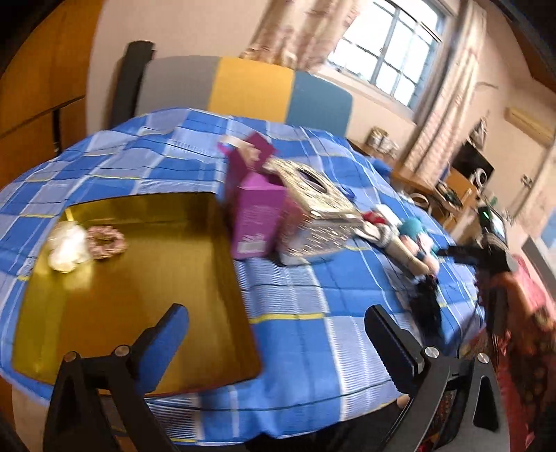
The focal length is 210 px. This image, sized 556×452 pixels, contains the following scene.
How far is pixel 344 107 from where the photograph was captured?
0.990 metres

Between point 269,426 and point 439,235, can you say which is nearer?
point 269,426

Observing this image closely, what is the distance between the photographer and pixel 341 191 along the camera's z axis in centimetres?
55.2

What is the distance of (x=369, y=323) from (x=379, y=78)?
1.874 m

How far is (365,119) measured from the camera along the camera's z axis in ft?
4.269

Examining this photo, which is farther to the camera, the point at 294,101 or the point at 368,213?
the point at 294,101

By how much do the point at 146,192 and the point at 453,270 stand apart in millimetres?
853

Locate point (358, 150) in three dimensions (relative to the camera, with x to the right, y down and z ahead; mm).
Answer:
(536, -597, 1220)

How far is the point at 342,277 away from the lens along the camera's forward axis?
0.342 meters

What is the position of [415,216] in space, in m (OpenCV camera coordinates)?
(0.538, -0.104, 0.697)

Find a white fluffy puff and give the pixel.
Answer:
(66, 245)

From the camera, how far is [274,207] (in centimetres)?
26.7

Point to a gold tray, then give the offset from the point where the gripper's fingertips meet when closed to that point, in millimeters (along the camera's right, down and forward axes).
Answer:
[139,295], offset (-171, 31, 92)

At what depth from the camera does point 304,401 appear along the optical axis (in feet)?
0.599

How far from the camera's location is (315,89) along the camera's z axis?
0.902 meters

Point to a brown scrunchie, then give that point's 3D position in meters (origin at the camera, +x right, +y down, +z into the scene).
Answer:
[106, 238], at (-0.252, -0.007, 0.244)

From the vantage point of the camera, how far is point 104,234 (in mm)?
242

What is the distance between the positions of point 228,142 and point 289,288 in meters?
0.217

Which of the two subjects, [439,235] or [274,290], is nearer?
[274,290]

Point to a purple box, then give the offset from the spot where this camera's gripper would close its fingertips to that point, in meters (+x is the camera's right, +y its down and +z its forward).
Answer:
[255, 208], offset (-0.024, -0.076, 0.125)

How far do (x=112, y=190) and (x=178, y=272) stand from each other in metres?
0.276

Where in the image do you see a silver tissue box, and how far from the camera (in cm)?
(316, 215), 26.6 cm
